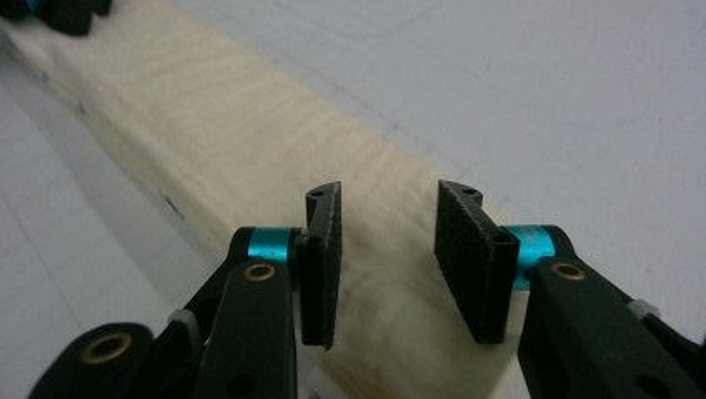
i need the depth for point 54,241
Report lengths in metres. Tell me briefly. The camera is separated from point 54,241 by 0.13 metres.
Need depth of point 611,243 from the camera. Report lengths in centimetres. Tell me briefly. The depth of point 611,243 is 14 centimetres.
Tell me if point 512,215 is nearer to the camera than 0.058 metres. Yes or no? No.
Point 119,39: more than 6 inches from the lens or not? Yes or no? Yes.
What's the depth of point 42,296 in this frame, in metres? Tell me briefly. Point 42,296 lies at roughly 0.12 metres from the camera.
